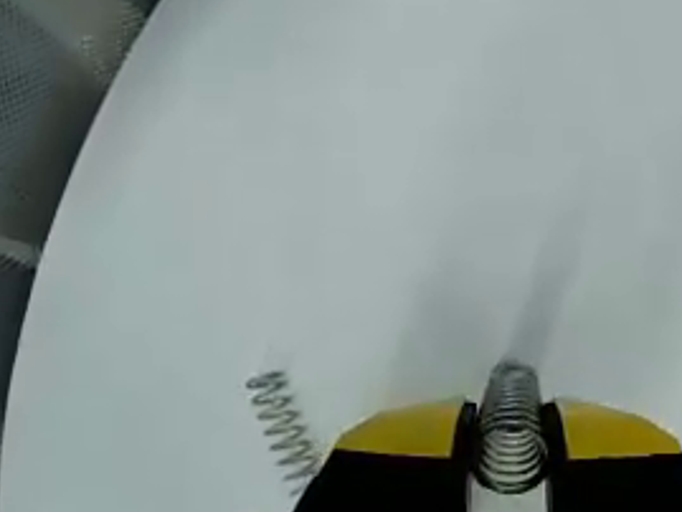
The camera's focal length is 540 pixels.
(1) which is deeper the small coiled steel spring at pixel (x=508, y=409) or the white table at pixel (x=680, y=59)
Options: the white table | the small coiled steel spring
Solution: the white table
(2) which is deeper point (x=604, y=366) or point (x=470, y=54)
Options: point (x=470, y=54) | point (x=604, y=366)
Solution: point (x=470, y=54)
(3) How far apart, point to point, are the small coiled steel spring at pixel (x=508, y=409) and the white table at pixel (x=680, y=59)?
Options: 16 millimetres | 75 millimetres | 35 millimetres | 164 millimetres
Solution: 164 millimetres
